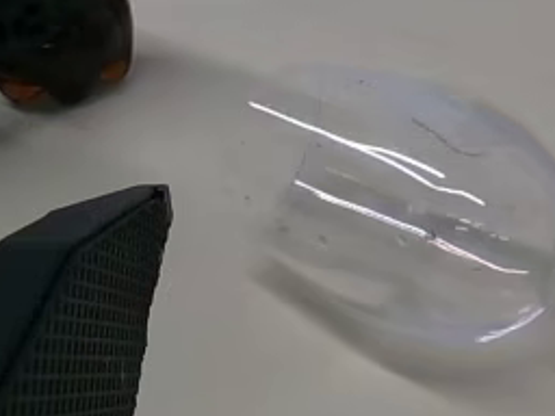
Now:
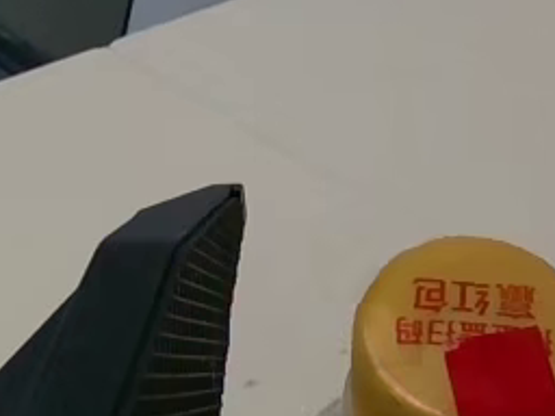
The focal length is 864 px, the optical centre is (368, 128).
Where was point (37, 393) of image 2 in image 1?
on the gripper
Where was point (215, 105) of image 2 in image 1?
out of view
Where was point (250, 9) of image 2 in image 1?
out of view
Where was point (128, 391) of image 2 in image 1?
on the gripper
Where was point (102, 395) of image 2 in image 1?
on the gripper
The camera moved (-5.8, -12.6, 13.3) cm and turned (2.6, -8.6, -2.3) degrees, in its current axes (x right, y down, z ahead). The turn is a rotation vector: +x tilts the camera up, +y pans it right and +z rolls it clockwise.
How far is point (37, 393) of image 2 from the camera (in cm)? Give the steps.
In image 1: it moves with the camera, so can't triangulate
Estimated depth ≈ 6.4 cm
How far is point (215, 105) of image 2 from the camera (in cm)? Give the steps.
In image 1: out of view, so can't triangulate
Estimated depth ≈ 55.6 cm
